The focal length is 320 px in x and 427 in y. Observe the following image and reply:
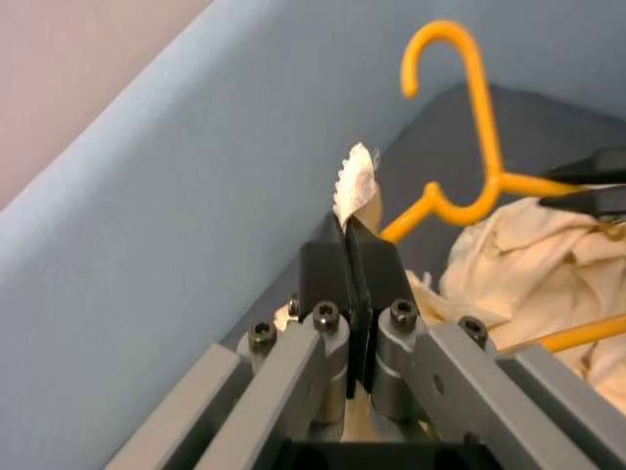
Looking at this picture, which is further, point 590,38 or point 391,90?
point 391,90

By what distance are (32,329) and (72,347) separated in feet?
0.195

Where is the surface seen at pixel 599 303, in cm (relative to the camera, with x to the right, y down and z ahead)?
(34.6, 6.0, 38.0)

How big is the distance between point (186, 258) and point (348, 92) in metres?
0.393

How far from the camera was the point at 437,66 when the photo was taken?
0.732 metres

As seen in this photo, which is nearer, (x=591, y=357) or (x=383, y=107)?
(x=591, y=357)

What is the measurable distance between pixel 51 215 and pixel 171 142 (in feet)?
0.574

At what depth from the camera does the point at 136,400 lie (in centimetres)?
61.0

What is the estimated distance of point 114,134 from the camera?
1.535ft

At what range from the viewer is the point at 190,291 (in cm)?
60.3

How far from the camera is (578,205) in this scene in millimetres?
230

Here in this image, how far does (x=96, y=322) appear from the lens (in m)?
0.509

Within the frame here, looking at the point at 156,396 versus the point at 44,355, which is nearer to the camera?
the point at 44,355

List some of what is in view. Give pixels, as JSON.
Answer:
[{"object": "hanger", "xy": [479, 128]}]

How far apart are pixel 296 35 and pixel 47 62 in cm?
37.5

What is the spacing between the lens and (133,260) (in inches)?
20.15

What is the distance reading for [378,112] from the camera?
69.7cm

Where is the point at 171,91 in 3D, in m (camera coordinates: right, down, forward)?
(-0.211, -0.165, 0.481)
